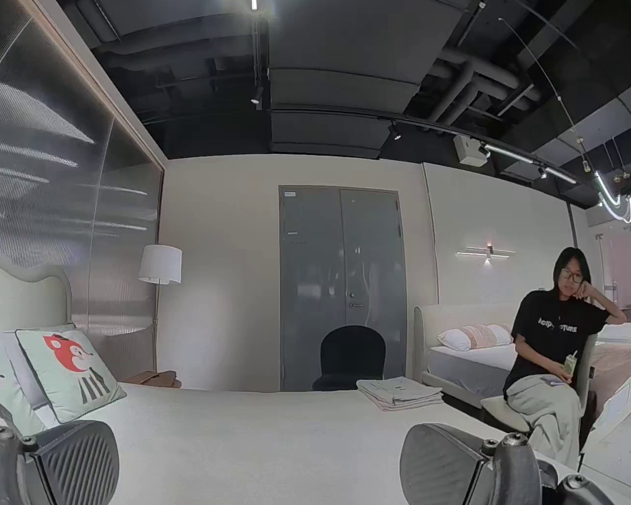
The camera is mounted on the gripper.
Would you say the surface at (328, 492) sits under 0.2m away from the camera?
1. Yes
2. No
2. No
How far is the surface at (299, 399) located from the surface at (446, 184)?
1. 6.3m
2. 1.9m
3. 3.5m
3. 3.5m
Please compute the straight-line distance between the surface at (328, 492) and the surface at (44, 273).
1. 0.6m
2. 1.6m
3. 1.0m
2. 1.6m
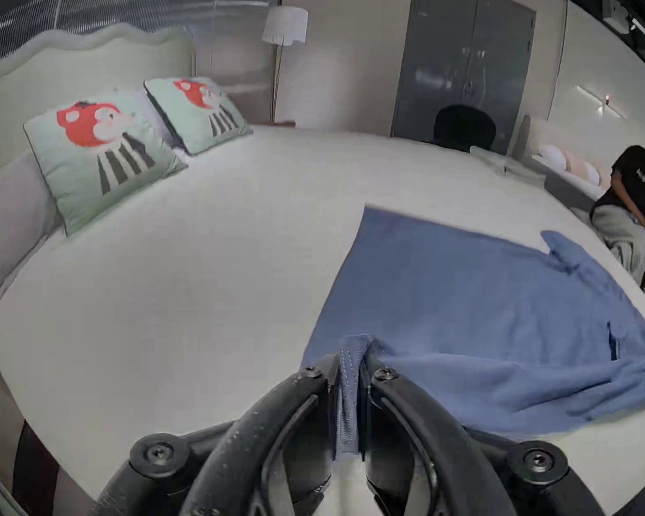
Would you say the surface at (192, 331) sits under 0.2m away from the camera?
1. Yes
2. No
2. No
How far is the surface at (192, 331) located from the surface at (250, 91)?
1. 2.5m
2. 3.5m
1. 2.5m
Please compute the straight-line distance between the surface at (339, 112) and the surface at (491, 321).
1. 12.1m
2. 5.8m
3. 2.8m
3. 2.8m
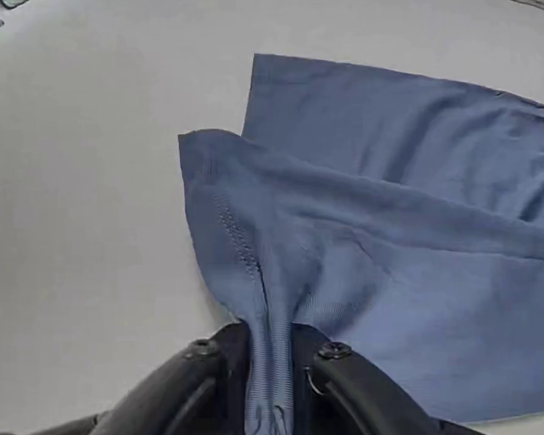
Would you say the surface at (357, 168) sits under 0.3m away from the camera?
1. No
2. Yes
2. Yes
How far is the surface at (326, 320) located from the surface at (164, 84)?
1. 0.3m
2. 0.1m
3. 0.2m
1. 0.3m
Please compute the straight-line distance between the surface at (319, 103) and the surface at (357, 168).
1. 0.1m
2. 0.2m
1. 0.1m
